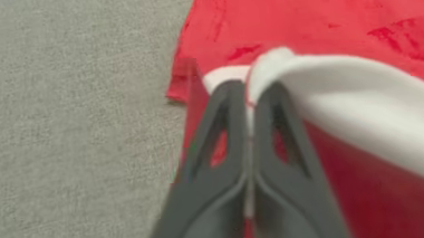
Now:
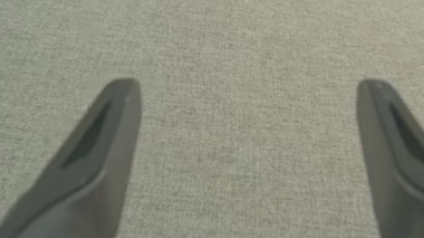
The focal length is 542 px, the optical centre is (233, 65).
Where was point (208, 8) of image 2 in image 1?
[93, 25]
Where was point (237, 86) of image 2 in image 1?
[135, 79]
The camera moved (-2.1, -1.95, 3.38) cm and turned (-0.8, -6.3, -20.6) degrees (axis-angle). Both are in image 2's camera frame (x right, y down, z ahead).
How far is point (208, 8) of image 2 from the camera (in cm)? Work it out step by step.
In image 1: (93, 25)
Lens distortion: small
With the camera's turn undone = (93, 25) rotated by (0.8, 6.3, 20.6) degrees = (177, -17)
Disparity in x = 177 - 208 = -31 px
Pixels from centre = 177 - 233 = -56 px
Depth = (focal length * move right - pixels from centre * move ahead) / disparity = (542 * (-2.1) - (-56) * 3.38) / (-31) = (-1138.2 - (-189.28)) / (-31) = -948.92 / (-31) = 30.6 cm
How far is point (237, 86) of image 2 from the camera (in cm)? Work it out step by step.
In image 1: (135, 79)
Lens distortion: small
With the camera's turn undone = (135, 79) rotated by (0.8, 6.3, 20.6) degrees = (197, 47)
Disparity in x = 197 - 237 = -40 px
Pixels from centre = 197 - 233 = -36 px
Depth = (focal length * move right - pixels from centre * move ahead) / disparity = (542 * (-2.1) - (-36) * 3.38) / (-40) = (-1138.2 - (-121.68)) / (-40) = -1016.52 / (-40) = 25.4 cm
